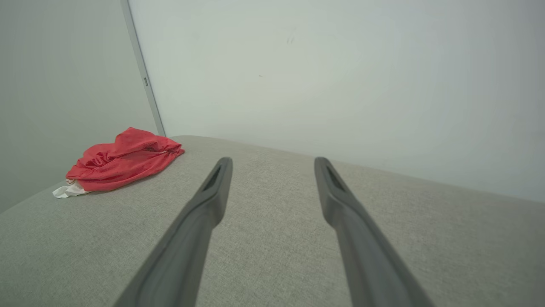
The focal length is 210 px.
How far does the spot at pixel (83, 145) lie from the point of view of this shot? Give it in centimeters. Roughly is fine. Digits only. 78
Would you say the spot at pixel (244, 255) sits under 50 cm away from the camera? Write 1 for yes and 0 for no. 1
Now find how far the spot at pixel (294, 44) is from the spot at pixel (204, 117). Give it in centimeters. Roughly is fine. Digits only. 47
